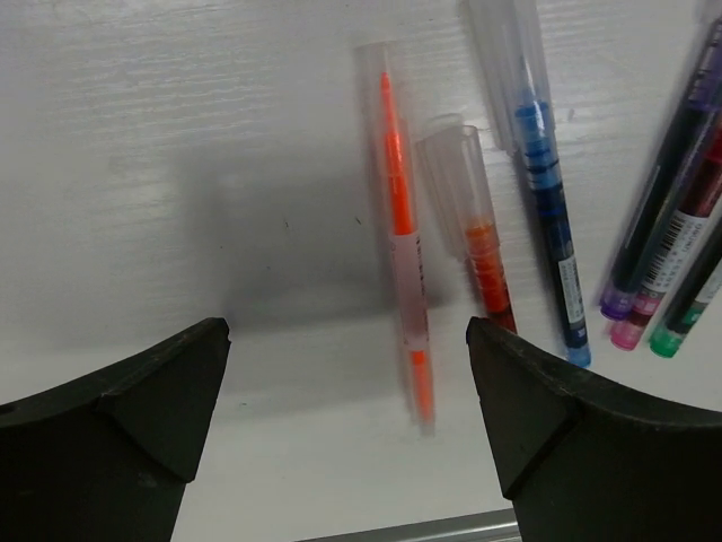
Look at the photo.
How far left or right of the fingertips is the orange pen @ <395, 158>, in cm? Approximately 1.5 centimeters to the right.
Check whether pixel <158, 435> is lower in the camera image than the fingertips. Yes.
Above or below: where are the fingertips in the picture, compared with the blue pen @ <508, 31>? The fingertips appear below the blue pen @ <508, 31> in the picture.
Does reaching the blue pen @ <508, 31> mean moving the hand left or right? Looks like right.
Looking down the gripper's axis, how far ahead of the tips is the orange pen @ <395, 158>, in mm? About 24 millimeters along the axis.
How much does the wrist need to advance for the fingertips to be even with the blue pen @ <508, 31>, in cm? About 3.9 centimeters.
